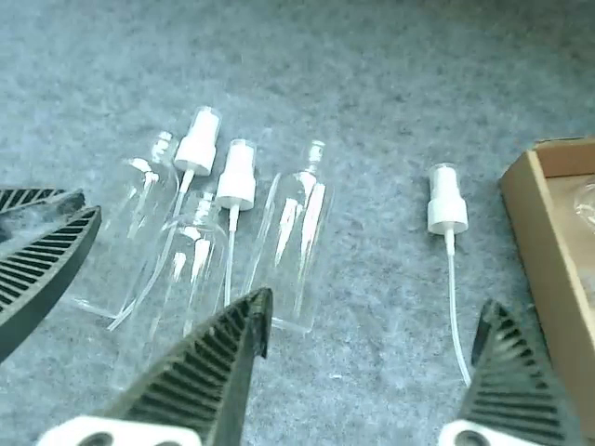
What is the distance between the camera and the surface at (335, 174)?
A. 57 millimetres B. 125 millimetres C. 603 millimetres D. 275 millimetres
D. 275 millimetres
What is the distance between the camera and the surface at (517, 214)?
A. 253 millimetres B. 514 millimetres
A. 253 millimetres
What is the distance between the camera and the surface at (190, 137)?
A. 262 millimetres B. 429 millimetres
A. 262 millimetres
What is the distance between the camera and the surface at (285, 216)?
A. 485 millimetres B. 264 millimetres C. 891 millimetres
B. 264 millimetres
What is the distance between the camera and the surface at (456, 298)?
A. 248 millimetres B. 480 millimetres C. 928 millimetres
A. 248 millimetres
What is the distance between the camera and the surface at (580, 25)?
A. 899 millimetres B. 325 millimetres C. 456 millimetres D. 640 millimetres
B. 325 millimetres
